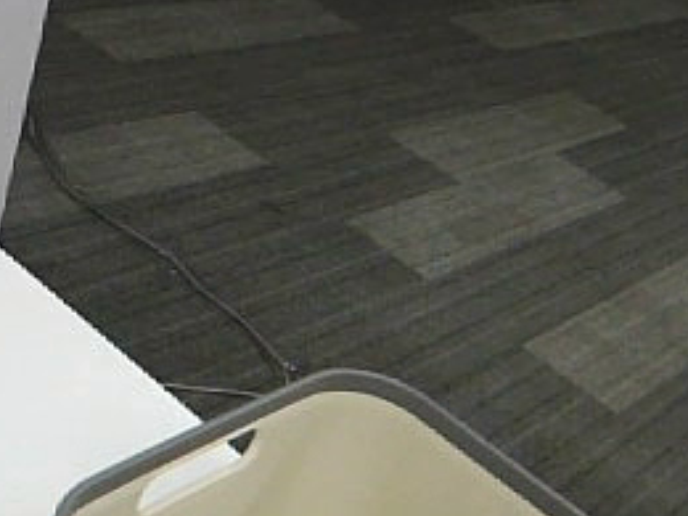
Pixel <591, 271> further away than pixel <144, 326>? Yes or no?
Yes
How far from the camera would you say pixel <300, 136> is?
3.2 metres
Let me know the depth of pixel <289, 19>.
3.8 metres
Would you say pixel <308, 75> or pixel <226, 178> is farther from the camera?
Pixel <308, 75>
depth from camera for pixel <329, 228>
2.8 metres
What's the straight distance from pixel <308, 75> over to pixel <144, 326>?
1.3 metres
